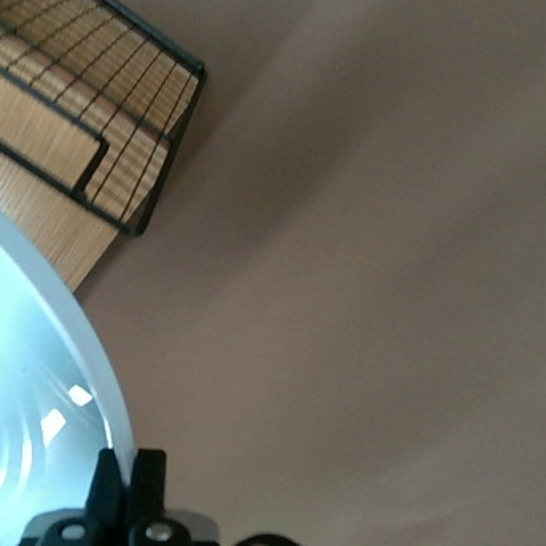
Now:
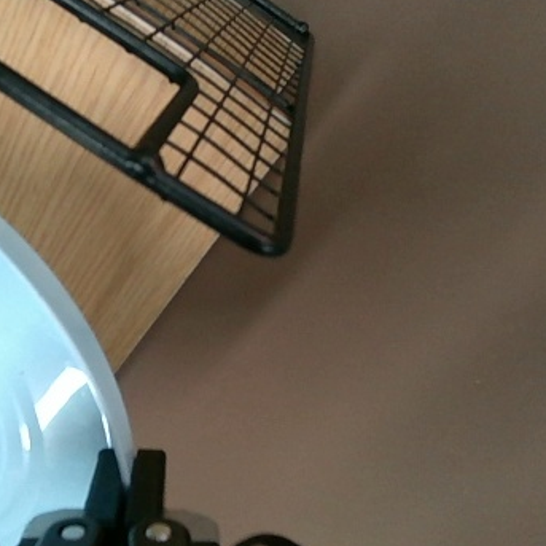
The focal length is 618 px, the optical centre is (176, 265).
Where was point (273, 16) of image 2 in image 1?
[179, 58]
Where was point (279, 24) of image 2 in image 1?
[183, 63]
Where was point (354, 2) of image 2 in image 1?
[238, 49]
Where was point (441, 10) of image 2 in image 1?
[297, 58]
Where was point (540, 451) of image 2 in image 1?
[379, 375]
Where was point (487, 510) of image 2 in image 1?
[344, 421]
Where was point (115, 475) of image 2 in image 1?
on the gripper
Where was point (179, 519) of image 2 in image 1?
on the gripper
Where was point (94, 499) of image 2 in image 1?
on the gripper
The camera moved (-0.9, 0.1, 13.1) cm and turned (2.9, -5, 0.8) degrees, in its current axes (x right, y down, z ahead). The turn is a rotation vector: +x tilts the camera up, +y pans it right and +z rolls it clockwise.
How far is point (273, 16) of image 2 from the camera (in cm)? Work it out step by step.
Same point in image 1: (179, 58)
Lens distortion: small
Corrected for the turn = (179, 58) rotated by (-2.9, 5, -0.8) degrees = (230, 91)
Shift in y = 91 - 16 = 75 px
Pixels from centre = 91 - 265 = -174 px
Depth = (focal length × move down - pixels from centre × move ahead) / shift = (618 × 0.1 - (-174) × 13.1) / 75 = (61.8 - (-2279.4)) / 75 = 2341.2 / 75 = 31.2 cm
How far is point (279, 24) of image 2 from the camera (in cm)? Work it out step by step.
Same point in image 1: (183, 63)
Lens distortion: small
Corrected for the turn = (183, 63) rotated by (-2.9, 5, -0.8) degrees = (234, 96)
Shift in y = 96 - 24 = 72 px
Pixels from centre = 96 - 265 = -169 px
Depth = (focal length × move down - pixels from centre × move ahead) / shift = (618 × 0.1 - (-169) × 13.1) / 72 = (61.8 - (-2213.9)) / 72 = 2275.7 / 72 = 31.6 cm
